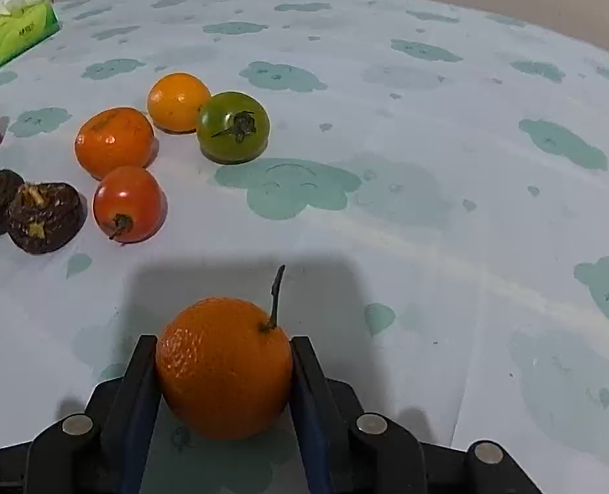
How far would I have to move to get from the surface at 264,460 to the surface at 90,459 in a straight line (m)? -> 0.06 metres
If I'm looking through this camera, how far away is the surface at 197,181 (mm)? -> 192 millimetres
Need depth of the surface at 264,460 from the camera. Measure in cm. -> 11 centimetres
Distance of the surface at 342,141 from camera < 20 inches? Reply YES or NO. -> YES
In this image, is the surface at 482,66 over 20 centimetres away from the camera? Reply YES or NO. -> YES
